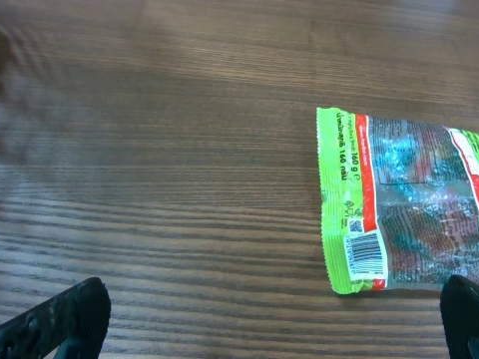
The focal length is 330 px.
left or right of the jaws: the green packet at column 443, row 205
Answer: I'm going with right.
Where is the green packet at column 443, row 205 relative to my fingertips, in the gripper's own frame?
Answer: It's 10.9 centimeters to the right, 3.6 centimeters down and 11.2 centimeters forward.
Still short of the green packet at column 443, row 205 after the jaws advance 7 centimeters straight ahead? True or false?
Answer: true
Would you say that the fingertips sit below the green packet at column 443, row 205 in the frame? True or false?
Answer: True.
